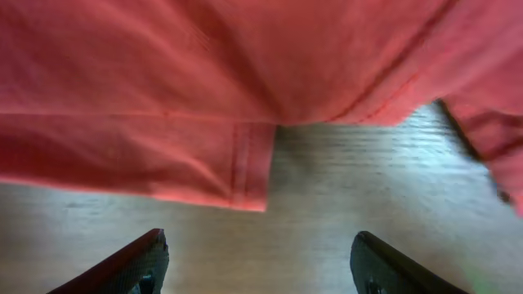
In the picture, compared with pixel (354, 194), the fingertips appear lower.
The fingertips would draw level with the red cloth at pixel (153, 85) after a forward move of 2.3 cm.
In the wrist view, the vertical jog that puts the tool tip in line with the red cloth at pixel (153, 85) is 5.2 cm up.
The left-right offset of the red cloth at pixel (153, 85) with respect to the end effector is 3.8 cm left.
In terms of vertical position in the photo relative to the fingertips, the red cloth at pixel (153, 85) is further up.
